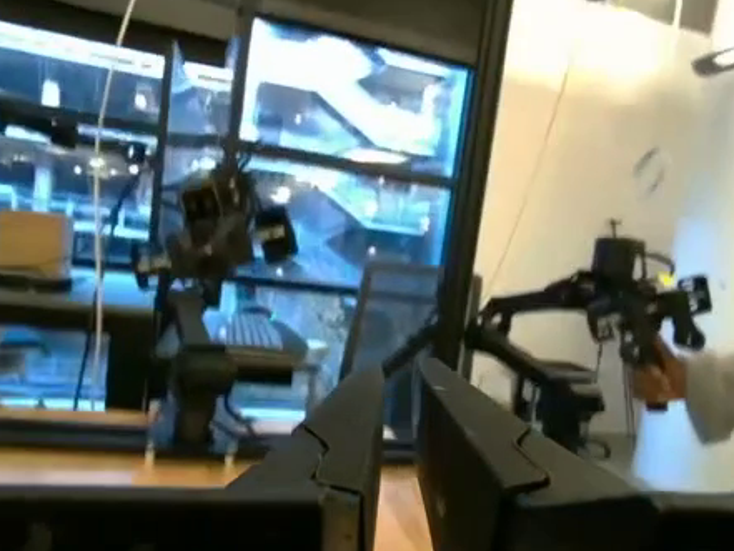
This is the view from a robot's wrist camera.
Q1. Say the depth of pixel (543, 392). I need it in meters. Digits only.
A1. 0.942

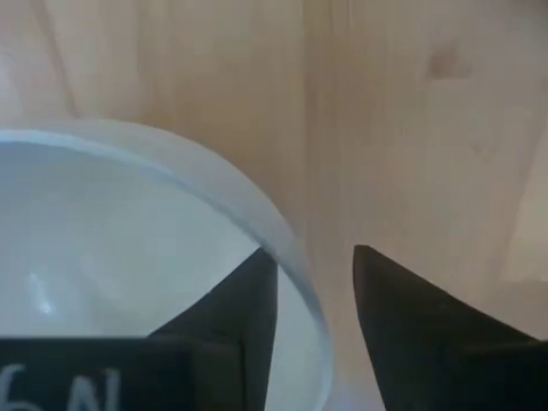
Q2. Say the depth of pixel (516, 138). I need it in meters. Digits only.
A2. 0.145

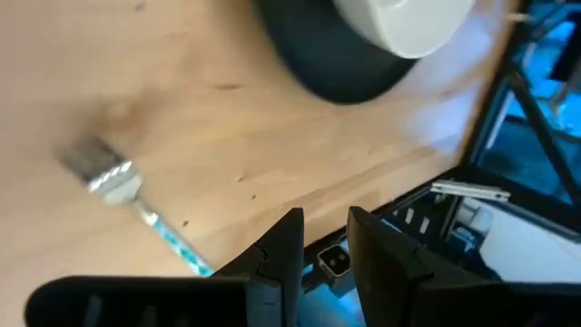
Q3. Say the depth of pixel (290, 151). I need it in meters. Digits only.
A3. 0.303

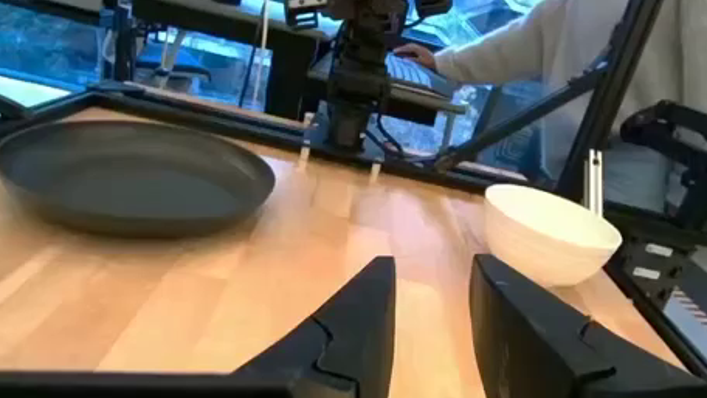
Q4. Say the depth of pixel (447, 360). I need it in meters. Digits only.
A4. 0.379

